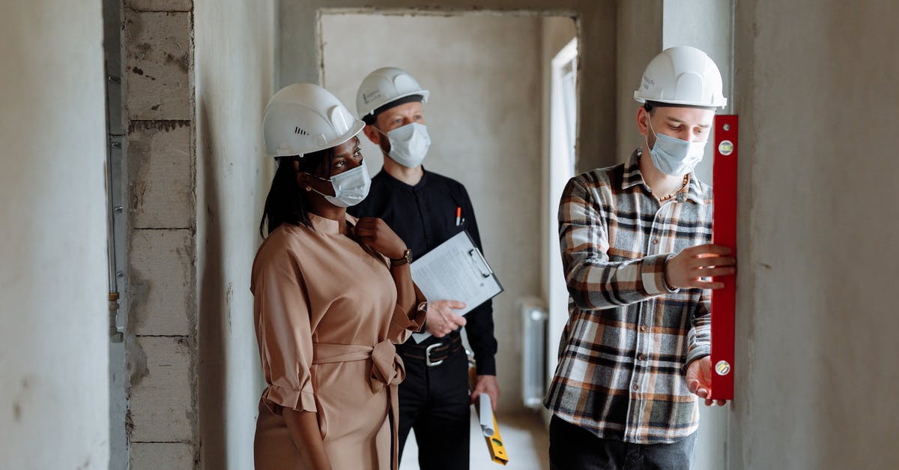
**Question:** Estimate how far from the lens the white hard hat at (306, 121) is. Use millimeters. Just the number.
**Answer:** 3391

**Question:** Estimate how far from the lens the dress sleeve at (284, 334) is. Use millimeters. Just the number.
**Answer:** 3171

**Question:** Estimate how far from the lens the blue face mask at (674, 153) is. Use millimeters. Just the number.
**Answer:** 3200

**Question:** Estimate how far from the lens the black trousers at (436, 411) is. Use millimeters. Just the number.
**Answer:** 3997

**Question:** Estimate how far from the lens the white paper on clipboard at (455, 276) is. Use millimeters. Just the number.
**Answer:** 4080

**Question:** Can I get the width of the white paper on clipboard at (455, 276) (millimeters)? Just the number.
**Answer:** 239

